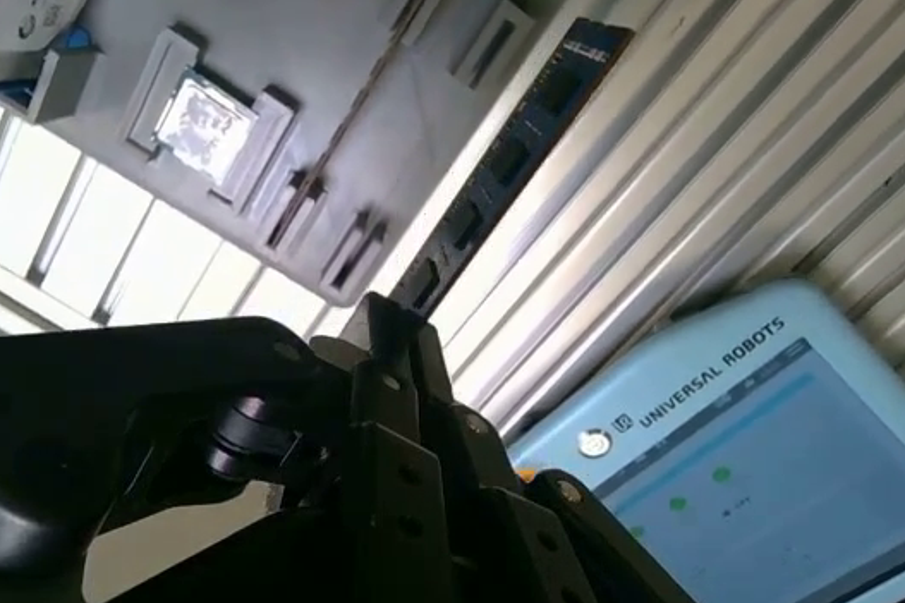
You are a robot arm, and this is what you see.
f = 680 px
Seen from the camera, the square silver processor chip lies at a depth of 302 millimeters.
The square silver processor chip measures 38 millimeters across.
